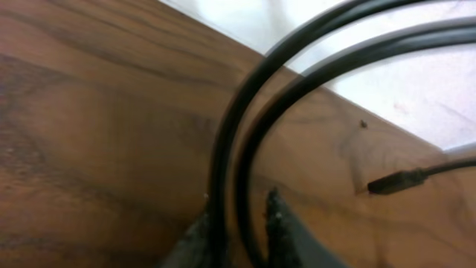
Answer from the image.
Operator: Suppose you drive the end effector forward by 0.25 m. Would you still come up short of the small plug?
Robot: No.
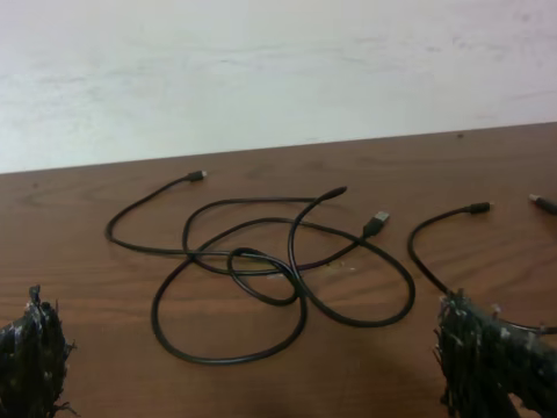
Operator: Suppose you drive the end effector forward by 0.2 m. Would you still come up short of the small plug seen at (373, 226)?
Robot: Yes.
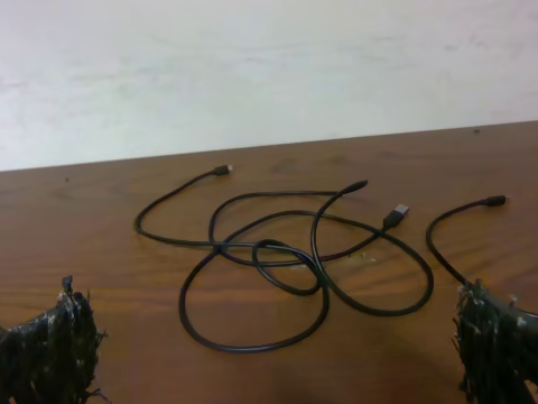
Operator: Suppose you drive the end effector forward by 0.2 m. Would you still come up short of the small plug seen at (393, 218)?
Robot: Yes.
